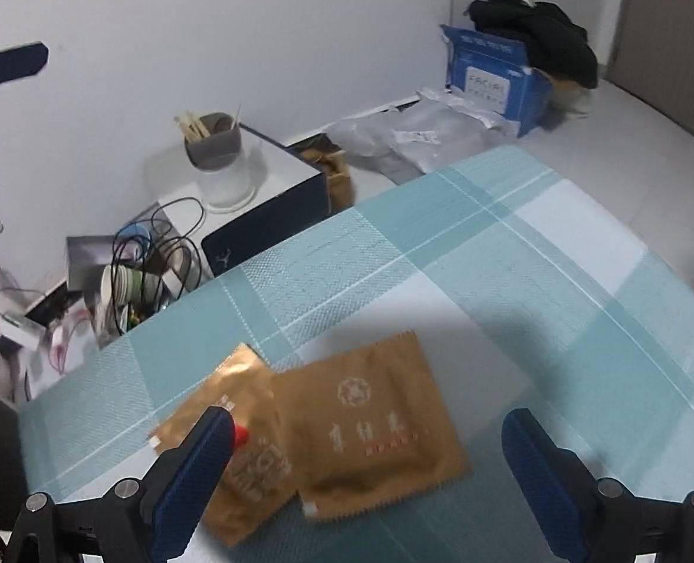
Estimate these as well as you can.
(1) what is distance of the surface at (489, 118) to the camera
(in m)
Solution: I'd say 0.890 m.
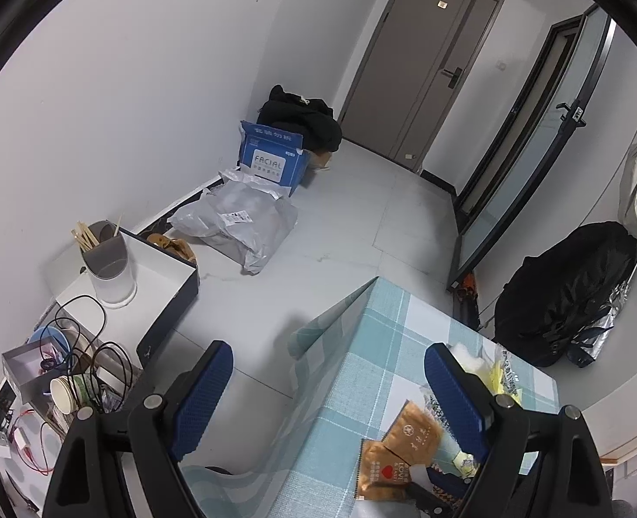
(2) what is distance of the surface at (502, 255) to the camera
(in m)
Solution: I'd say 0.983 m.
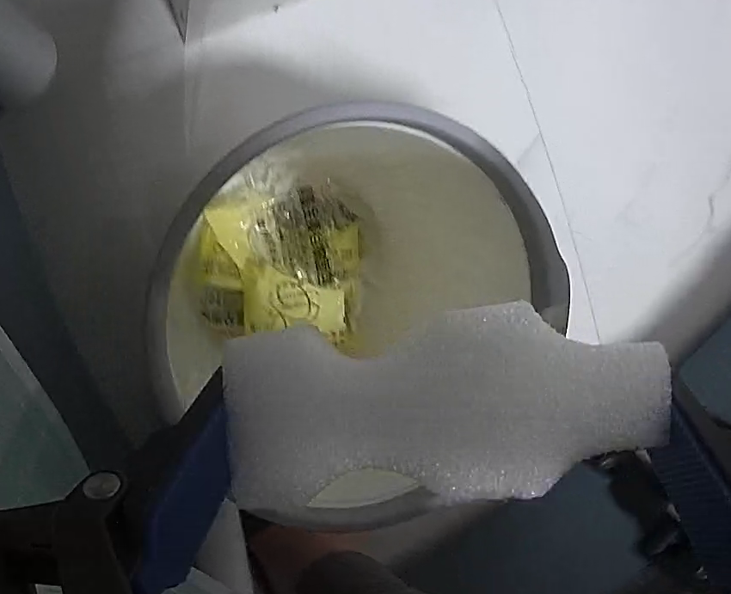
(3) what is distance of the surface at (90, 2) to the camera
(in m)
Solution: I'd say 0.332 m.
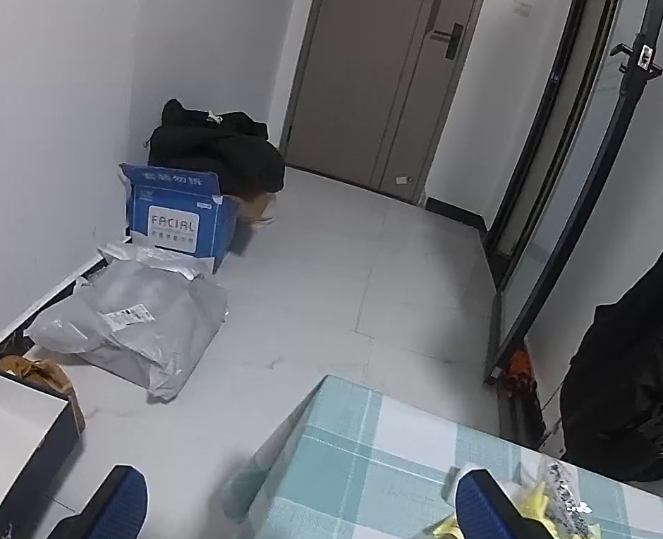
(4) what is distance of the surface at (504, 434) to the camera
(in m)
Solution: I'd say 0.988 m.
